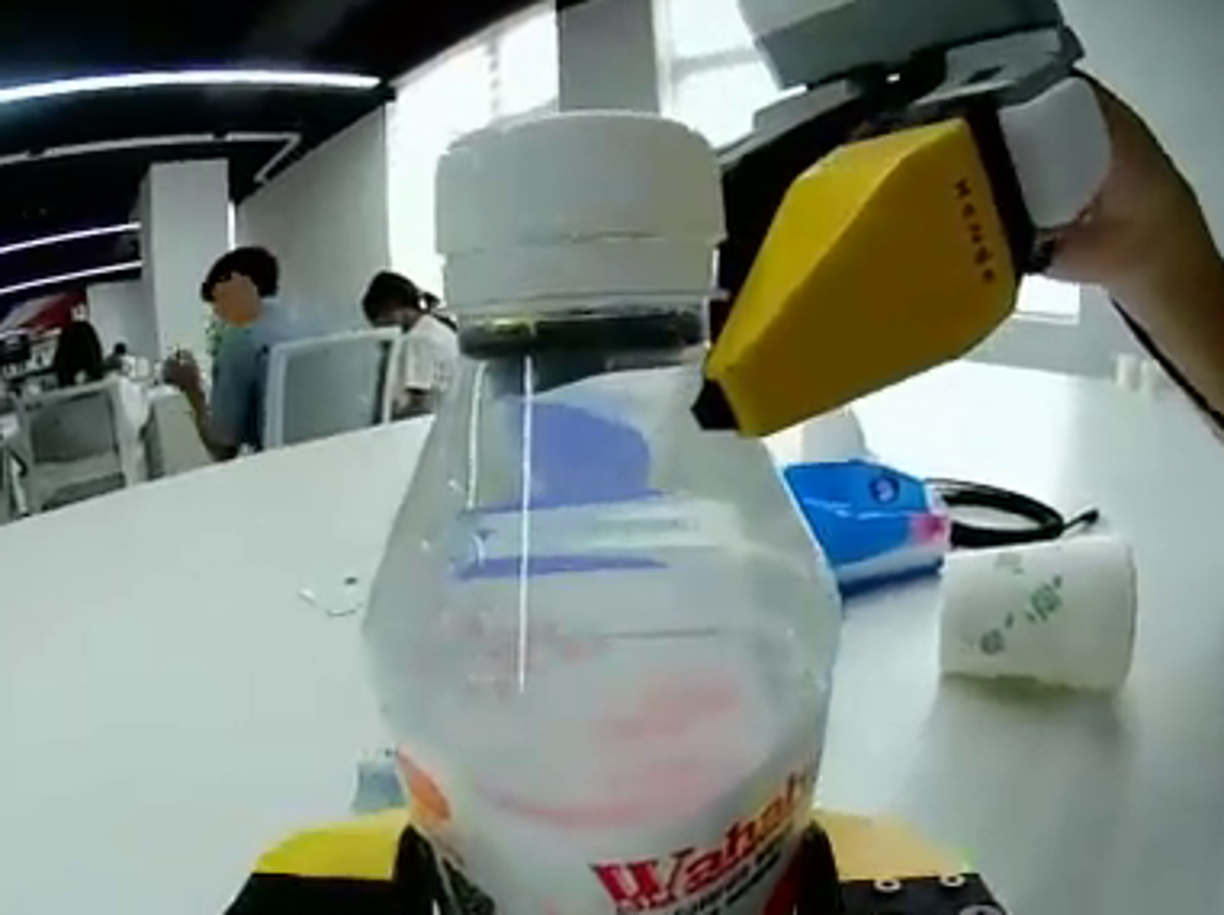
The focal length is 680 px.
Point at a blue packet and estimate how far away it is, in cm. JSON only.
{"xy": [869, 518], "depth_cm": 35.5}
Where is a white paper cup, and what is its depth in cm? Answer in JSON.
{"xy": [1039, 614], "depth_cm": 23.2}
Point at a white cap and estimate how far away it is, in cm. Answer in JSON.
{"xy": [576, 216], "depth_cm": 6.7}
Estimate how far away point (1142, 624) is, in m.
0.290
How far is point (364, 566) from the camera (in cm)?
43.8
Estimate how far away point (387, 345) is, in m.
1.725
